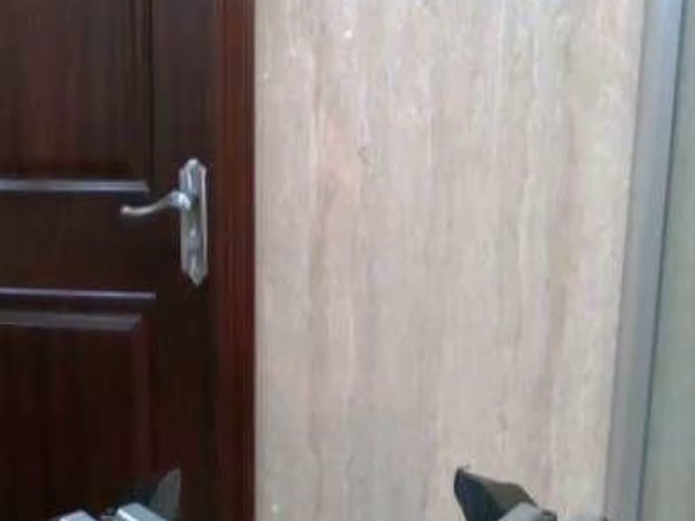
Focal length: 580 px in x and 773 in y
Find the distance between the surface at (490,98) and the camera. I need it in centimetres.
about 80.4 centimetres
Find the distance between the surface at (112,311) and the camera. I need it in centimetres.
about 94.6 centimetres
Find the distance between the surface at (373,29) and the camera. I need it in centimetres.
about 80.1 centimetres
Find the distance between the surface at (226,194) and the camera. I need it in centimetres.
about 80.0 centimetres
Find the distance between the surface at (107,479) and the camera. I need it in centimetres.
about 97.5 centimetres
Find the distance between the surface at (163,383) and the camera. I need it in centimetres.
about 95.6 centimetres
